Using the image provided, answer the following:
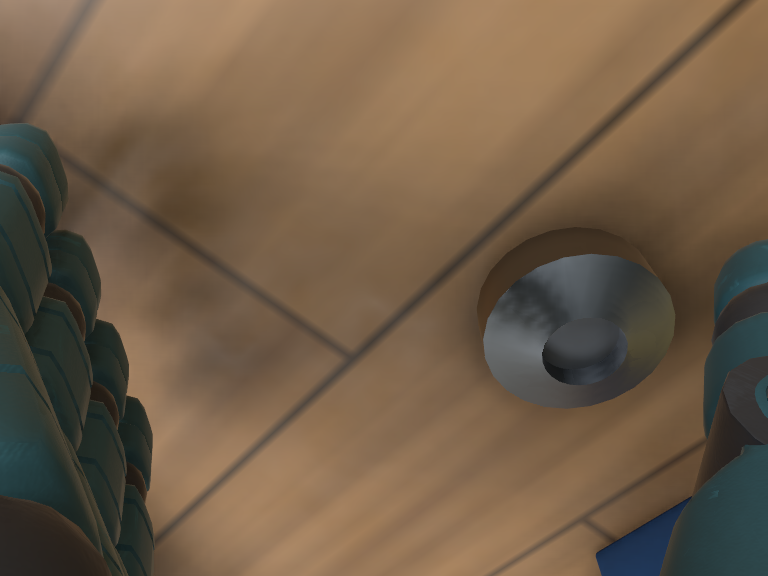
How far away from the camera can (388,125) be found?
18.5 centimetres

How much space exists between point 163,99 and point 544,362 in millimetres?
140

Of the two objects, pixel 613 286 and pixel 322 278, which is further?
pixel 322 278

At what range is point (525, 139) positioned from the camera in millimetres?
187

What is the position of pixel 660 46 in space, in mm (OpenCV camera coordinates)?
(75, -66, 173)

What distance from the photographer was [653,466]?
0.256 meters

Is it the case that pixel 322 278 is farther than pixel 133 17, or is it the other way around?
pixel 322 278

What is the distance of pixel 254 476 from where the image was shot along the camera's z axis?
26.2 centimetres

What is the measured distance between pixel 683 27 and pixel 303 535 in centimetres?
24.0

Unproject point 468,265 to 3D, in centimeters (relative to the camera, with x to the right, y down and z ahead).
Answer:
(2.8, -0.7, 20.9)

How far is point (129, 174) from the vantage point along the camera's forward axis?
194mm

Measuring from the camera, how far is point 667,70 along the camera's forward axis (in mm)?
176

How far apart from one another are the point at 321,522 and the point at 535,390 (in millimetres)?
123

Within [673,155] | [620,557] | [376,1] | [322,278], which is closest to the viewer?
[376,1]

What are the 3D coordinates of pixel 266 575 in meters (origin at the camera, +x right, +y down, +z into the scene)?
(-0.055, 0.134, 0.296)

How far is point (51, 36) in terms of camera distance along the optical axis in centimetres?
17.3

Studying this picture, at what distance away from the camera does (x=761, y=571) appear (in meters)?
0.082

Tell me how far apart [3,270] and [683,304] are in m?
0.199

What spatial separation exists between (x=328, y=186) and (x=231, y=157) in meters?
0.030

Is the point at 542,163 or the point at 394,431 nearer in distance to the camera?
the point at 542,163

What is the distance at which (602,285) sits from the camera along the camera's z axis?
0.187 meters

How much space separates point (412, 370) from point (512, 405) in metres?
0.042

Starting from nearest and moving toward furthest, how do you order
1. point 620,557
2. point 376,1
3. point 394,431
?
point 376,1 → point 394,431 → point 620,557
